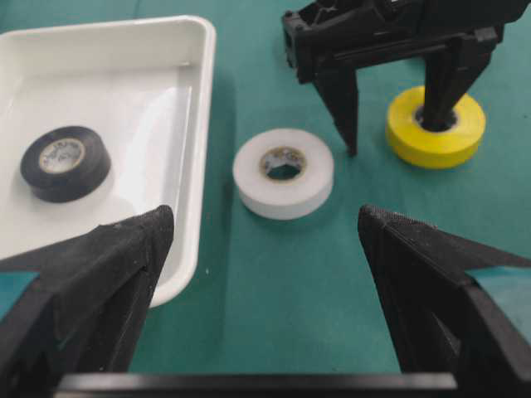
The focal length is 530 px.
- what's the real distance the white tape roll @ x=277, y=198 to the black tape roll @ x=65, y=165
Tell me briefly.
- I'd say 17.4 cm.
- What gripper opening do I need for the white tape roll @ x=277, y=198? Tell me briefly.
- 7.4 cm
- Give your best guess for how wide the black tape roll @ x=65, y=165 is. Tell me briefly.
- About 6.5 cm across.
